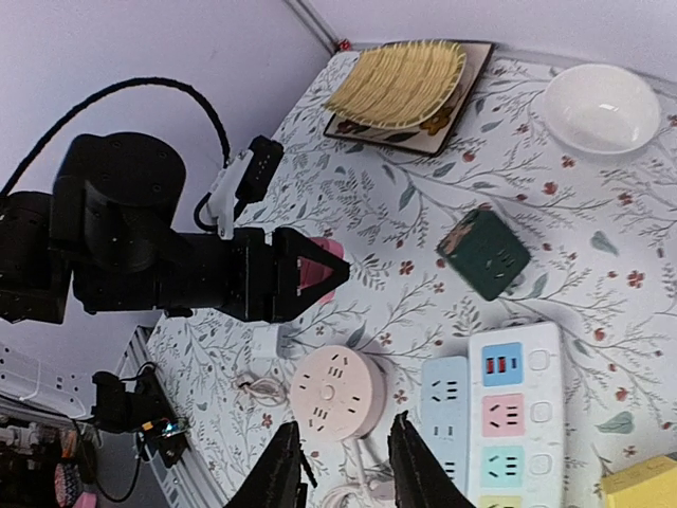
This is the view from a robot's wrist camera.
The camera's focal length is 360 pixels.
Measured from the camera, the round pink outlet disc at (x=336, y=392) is 33.9 centimetres away.
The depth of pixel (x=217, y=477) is 41.1 centimetres.
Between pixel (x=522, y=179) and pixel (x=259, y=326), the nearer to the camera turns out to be pixel (x=522, y=179).
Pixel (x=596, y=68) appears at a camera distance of 26.5 centimetres.
